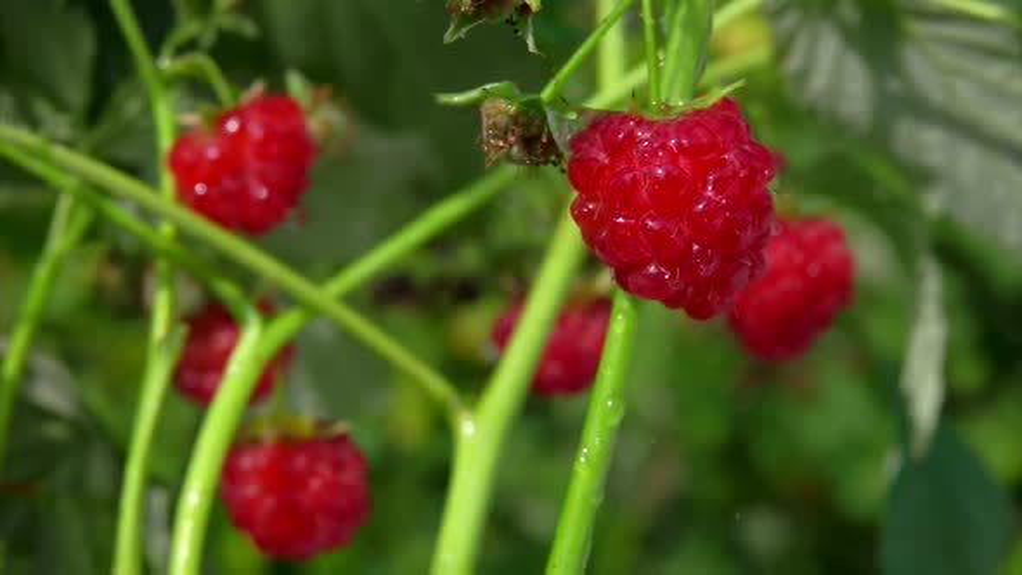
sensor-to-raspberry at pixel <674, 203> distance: 24.0 centimeters
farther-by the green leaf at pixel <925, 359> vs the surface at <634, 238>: 12.7 centimeters
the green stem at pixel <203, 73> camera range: 30.1 centimeters
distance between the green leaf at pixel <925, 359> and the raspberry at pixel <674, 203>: 13.4 centimeters
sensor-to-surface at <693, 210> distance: 23.9 centimeters
